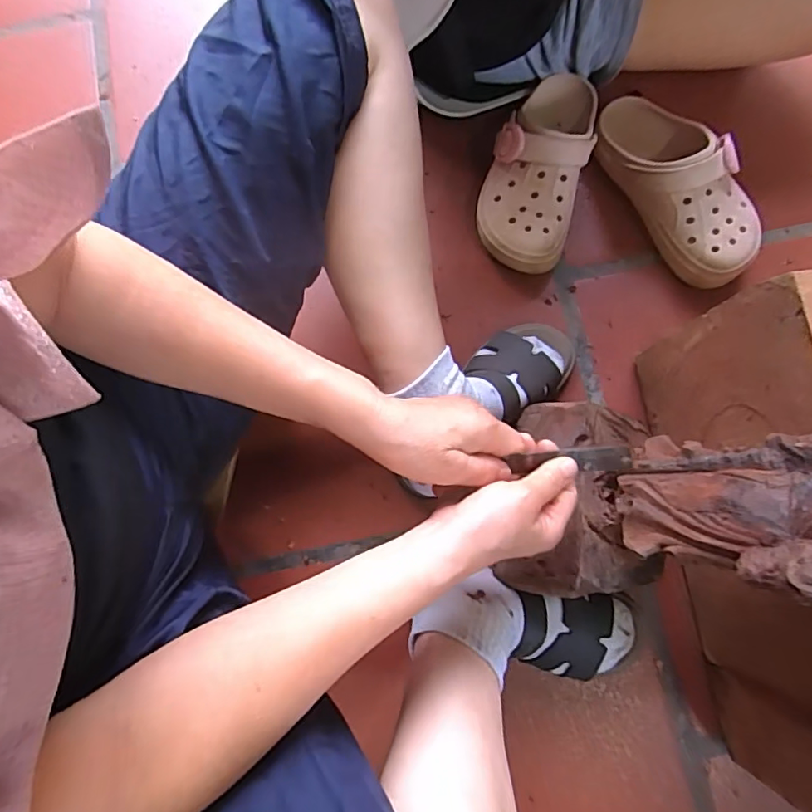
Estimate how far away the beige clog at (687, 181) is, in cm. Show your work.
Edges: (620, 97), (738, 276)
True size ≈ 24.1 cm
Size in the image = √((738 - 620)² + (276 - 97)²) = 214 px
Focal length ≈ 530 px
Distance from the camera = focal length · true size / size in the image = 530 · 24.1 / 214 = 59.7 cm
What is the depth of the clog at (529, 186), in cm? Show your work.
Edges: (571, 73), (511, 269)
True size ≈ 23.4 cm
Size in the image = √((571 - 511)² + (269 - 73)²) = 205 px
Distance from the camera = focal length · true size / size in the image = 530 · 23.4 / 205 = 60.5 cm
